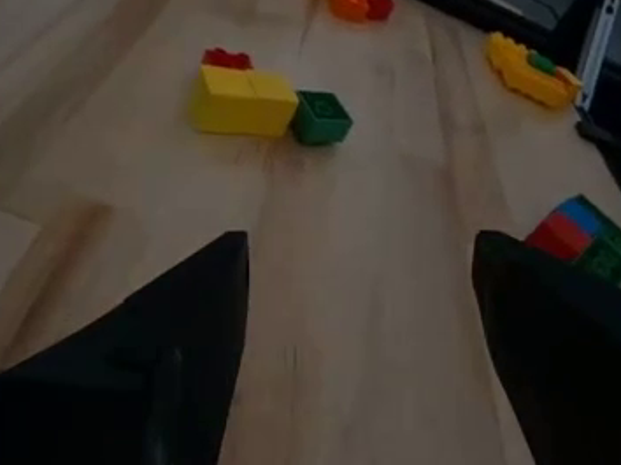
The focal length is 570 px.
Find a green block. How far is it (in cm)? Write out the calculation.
Position in the image: (323, 121)
Opposite edges: (295, 118), (349, 118)
Apparent size = 349 − 295 = 54 px
Actual size ≈ 3.6 cm
Depth = focal length × actual size ÷ apparent size = 570 × 3.6 ÷ 54 = 38.0 cm
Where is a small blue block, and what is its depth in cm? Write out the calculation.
Position in the image: (574, 209)
Opposite edges: (563, 201), (601, 232)
Apparent size = √((601 − 563)² + (232 − 201)²) = 49 px
Actual size ≈ 3.3 cm
Depth = focal length × actual size ÷ apparent size = 570 × 3.3 ÷ 49 = 38.4 cm
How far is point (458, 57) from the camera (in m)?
0.63
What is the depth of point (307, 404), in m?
0.24
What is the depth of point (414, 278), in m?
0.33
